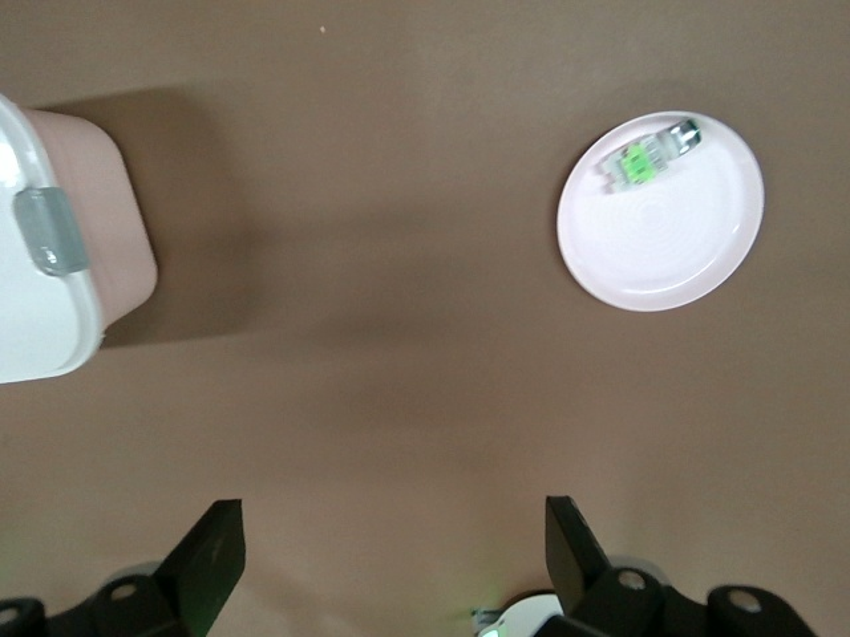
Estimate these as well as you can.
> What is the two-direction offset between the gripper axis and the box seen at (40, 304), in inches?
11.7 in to the left; 1.7 in up
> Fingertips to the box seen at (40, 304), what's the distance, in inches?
about 15.5 in
